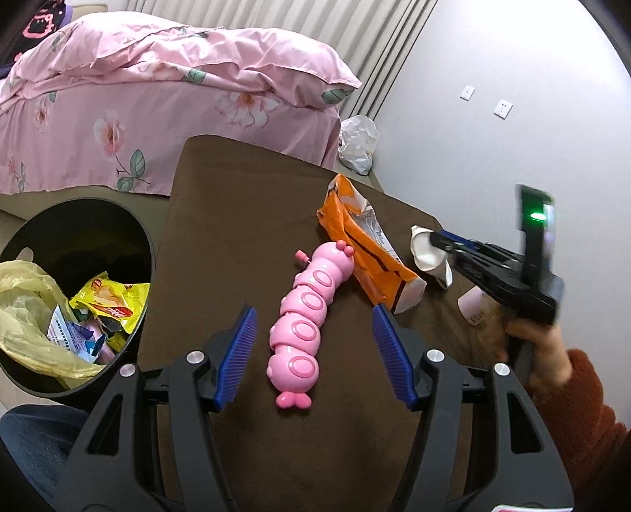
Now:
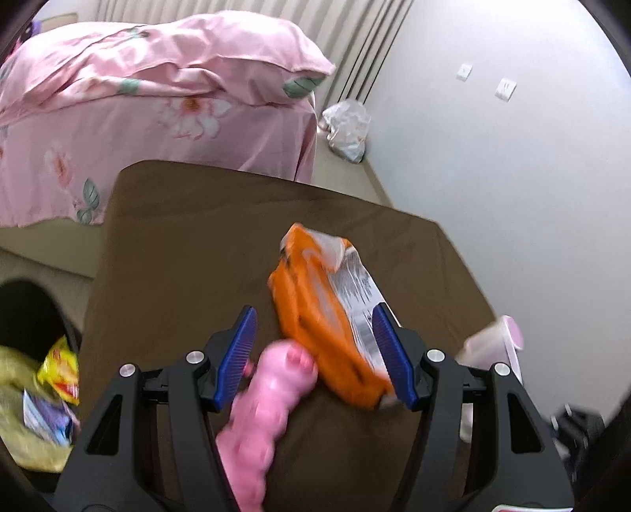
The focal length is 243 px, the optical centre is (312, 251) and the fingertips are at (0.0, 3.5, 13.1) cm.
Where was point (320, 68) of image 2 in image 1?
[351, 84]
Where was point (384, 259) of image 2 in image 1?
[391, 229]
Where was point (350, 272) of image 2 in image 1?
[367, 224]
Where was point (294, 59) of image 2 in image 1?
[332, 75]
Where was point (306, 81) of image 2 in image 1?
[340, 92]
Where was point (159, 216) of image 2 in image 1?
[230, 170]
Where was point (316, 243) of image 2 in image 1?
[352, 189]
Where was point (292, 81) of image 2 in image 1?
[329, 91]
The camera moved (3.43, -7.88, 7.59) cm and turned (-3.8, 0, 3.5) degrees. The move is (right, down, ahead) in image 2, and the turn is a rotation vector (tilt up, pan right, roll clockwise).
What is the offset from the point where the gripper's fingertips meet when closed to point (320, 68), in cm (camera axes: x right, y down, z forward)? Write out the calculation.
Match in image 1: (351, 84)
Lens distortion: too large to triangulate
Depth by eye ≈ 20.5 cm
Right of the camera ≈ 0.8 cm
Down from the camera ≈ -19.5 cm
From the fingertips = (right, down, depth) - fingertips = (0.8, -19.5, 20.5) - (0.0, 3.5, 13.1) = (0.8, -23.0, 7.4) cm
Between the fingers? no
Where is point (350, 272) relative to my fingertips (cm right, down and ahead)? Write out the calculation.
Match in image 1: (367, 224)
Lens distortion: small
With the camera's turn undone = (367, 224) rotated by (3.8, 0, -3.5) degrees = (365, 204)
Disparity in y = 204 - 272 = -68 px
Pixels from centre = 204 - 251 = -47 px
Depth = (focal length * move down - pixels from centre * move ahead) / disparity = (243 * (-7.88) - (-47) * 7.59) / (-68) = (-1914.84 - (-356.73)) / (-68) = -1558.11 / (-68) = 22.9 cm
Right of the camera = (x - centre x) * depth / focal length = (350 - 312) * 22.9 / 243 = 3.6 cm
Down from the camera = (y - centre y) * depth / focal length = (272 - 251) * 22.9 / 243 = 2.0 cm
From the fingertips = (right, down, depth) - fingertips = (3.6, 2.0, 22.9) - (0.0, 3.5, 13.1) = (3.6, -1.5, 9.8) cm
Between the fingers? no
